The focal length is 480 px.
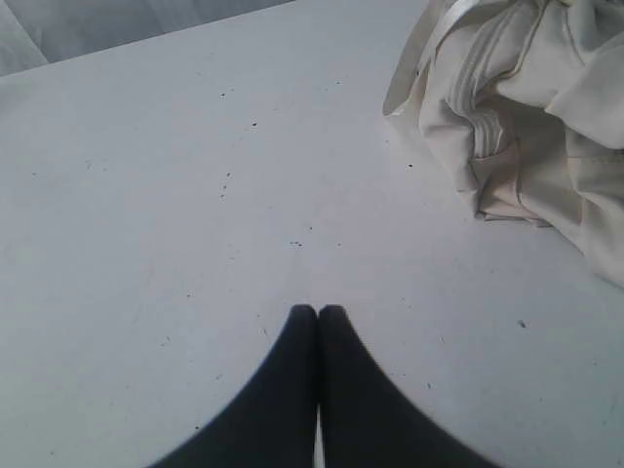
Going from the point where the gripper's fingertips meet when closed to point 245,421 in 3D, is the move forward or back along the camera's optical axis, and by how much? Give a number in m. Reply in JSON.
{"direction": "back", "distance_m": 0.050}

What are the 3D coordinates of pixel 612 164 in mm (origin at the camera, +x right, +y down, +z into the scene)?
(158, -25, 252)

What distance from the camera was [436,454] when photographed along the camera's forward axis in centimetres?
6.1

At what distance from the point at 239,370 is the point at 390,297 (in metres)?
0.090

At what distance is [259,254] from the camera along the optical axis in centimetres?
31.4

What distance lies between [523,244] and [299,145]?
0.196 metres

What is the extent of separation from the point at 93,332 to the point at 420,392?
0.649 feet

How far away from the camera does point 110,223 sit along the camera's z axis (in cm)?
37.8

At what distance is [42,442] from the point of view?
247 millimetres

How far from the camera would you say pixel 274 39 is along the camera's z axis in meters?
0.589

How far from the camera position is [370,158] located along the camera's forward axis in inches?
14.52

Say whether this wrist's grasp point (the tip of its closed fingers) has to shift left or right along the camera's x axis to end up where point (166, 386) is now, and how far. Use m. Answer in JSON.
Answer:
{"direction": "left", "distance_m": 0.077}

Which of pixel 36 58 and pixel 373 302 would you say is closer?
pixel 373 302

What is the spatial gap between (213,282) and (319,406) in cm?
21.9

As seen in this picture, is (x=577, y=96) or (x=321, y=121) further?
(x=321, y=121)

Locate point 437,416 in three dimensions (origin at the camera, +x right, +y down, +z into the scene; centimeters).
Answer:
(5.6, 8.9, 21.1)

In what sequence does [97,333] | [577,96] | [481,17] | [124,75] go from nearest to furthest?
[577,96] → [481,17] → [97,333] → [124,75]

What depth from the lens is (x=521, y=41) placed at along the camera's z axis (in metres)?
0.209

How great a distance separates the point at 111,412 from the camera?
25.0 cm

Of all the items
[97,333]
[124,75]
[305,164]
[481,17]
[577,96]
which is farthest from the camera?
[124,75]

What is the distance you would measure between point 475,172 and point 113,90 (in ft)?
1.527

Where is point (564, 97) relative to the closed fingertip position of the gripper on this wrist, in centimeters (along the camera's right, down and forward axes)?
(9.7, -7.7, 6.9)

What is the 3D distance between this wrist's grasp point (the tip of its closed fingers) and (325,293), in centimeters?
15.9

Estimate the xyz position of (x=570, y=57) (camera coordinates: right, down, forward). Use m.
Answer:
(0.099, -0.059, 0.183)

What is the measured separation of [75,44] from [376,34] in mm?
428

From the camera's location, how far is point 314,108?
1.453 feet

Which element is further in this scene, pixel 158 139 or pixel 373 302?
pixel 158 139
